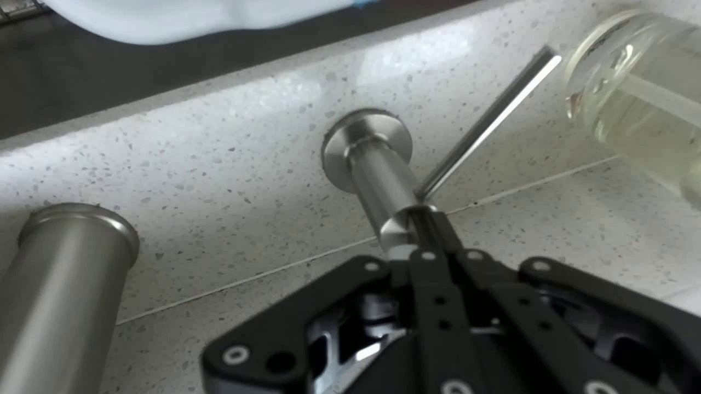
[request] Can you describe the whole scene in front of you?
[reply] I see a pale speckled countertop with a brushed metal fixture near my black gripper and a thicker metal cylinder off to the left. A clear container holding pale yellowish liquid is on the right. A dark area with part of a white object is visible along the top.
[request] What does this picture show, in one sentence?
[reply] My black gripper is reaching toward a brushed metal fixture with a thin lever on a pale speckled counter, with a clear container of pale liquid nearby.
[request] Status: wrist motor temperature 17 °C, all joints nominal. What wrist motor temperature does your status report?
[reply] 17 °C
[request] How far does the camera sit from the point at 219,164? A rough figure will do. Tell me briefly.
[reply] Depth: 21 cm.
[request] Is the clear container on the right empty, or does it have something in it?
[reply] It has pale liquid in it
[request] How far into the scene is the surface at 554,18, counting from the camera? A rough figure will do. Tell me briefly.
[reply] About 21 cm from the camera.
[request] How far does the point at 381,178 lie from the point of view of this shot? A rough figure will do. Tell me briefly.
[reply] Close to 19 cm.
